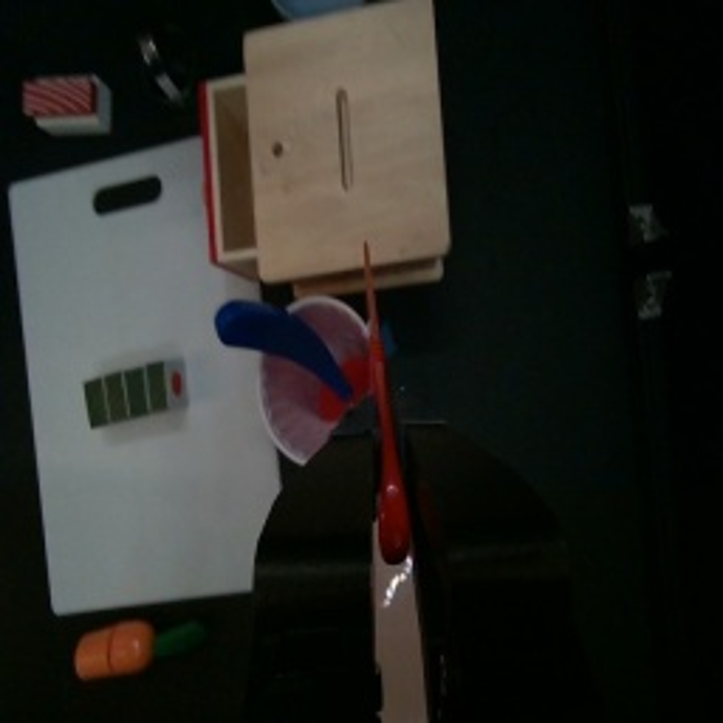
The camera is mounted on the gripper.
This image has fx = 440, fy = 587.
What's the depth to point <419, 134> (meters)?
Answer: approximately 0.335 m
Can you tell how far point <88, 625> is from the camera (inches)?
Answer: approximately 18.9 in
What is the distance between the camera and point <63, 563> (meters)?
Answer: approximately 0.486 m
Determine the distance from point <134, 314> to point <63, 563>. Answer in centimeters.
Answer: approximately 22.2 cm
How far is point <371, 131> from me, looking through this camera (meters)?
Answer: approximately 0.340 m
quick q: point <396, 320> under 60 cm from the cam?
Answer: yes
